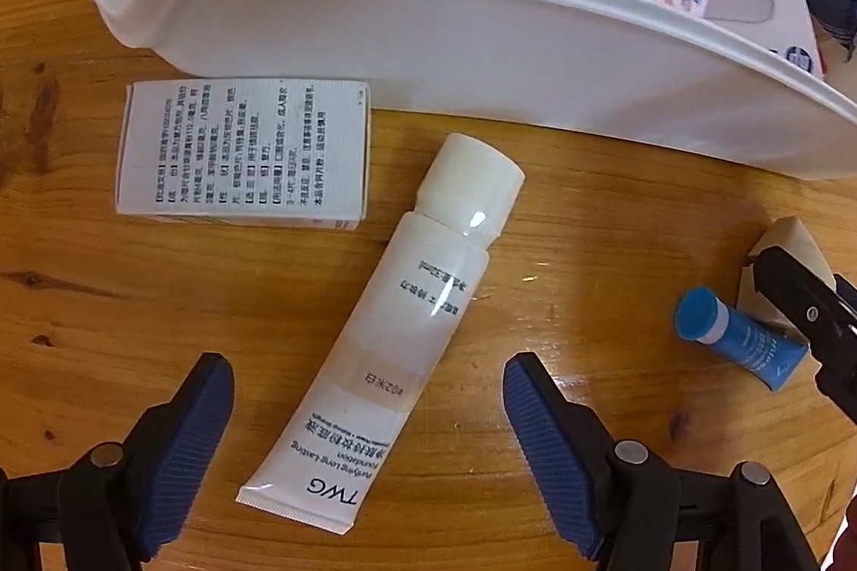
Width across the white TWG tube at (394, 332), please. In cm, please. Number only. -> 2.9
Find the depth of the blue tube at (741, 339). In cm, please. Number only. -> 13.6
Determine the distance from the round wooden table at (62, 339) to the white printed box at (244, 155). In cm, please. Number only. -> 8.7
